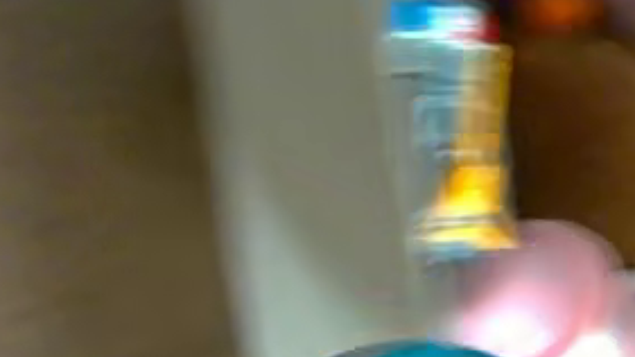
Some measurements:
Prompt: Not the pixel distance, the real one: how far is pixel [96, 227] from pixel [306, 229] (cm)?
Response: 6.1 cm.

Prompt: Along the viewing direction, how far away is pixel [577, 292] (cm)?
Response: 21.1 cm.

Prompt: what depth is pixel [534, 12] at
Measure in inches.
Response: 11.3 in.

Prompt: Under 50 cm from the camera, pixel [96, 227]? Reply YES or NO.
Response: YES.

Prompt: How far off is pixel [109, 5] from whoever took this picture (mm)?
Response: 238 mm.

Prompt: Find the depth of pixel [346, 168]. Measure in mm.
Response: 193 mm.

